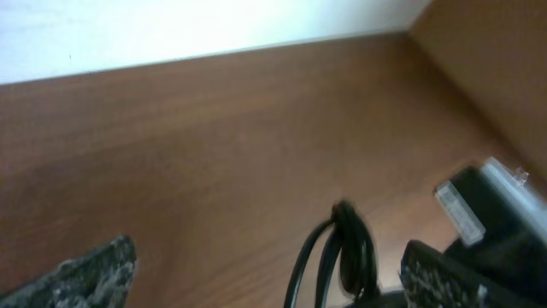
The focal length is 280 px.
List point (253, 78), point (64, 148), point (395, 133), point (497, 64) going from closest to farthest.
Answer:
point (64, 148) → point (253, 78) → point (395, 133) → point (497, 64)

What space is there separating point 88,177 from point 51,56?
19.1cm

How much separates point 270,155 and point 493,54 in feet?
2.31

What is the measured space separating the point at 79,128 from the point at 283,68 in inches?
15.73

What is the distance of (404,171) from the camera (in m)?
0.56

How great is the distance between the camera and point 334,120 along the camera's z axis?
0.58 m

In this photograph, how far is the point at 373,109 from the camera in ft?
2.09

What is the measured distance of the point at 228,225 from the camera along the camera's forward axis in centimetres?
40.1

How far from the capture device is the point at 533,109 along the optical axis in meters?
0.70

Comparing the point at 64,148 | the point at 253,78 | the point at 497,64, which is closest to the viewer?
the point at 64,148

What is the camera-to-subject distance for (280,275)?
1.274 feet

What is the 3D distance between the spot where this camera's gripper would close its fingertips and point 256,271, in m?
0.31

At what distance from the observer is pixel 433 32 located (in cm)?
84.6

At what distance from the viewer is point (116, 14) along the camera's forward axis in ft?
1.31

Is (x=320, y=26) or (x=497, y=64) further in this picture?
(x=497, y=64)

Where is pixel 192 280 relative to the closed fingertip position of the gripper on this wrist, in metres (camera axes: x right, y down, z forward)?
(-0.103, 0.126, 0.256)

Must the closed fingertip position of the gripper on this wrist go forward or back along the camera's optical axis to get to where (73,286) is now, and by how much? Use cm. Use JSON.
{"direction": "back", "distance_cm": 3.1}

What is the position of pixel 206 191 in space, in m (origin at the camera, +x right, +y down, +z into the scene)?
(-0.101, 0.055, 0.416)

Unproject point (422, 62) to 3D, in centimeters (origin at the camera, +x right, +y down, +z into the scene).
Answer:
(44.2, -27.2, 81.9)

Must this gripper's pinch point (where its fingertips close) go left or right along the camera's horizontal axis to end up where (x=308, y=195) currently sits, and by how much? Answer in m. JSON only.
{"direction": "right", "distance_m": 0.060}

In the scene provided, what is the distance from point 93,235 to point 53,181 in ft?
0.30

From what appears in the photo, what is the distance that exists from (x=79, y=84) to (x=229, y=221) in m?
0.33

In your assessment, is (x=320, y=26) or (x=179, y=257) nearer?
(x=179, y=257)

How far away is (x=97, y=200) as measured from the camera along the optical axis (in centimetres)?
36.3

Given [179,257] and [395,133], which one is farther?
[395,133]

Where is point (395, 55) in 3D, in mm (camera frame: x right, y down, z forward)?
(347, -284, 789)

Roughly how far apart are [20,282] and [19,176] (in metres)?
0.13
